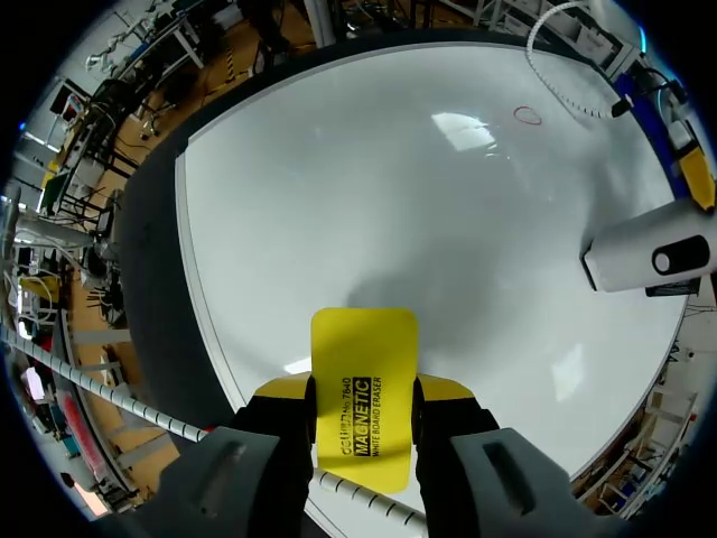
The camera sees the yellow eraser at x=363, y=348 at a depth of 9 cm.
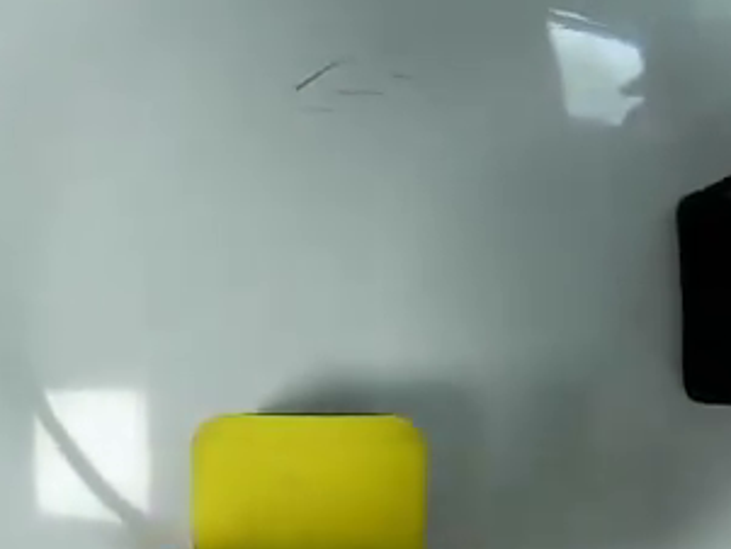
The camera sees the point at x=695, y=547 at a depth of 14 cm.
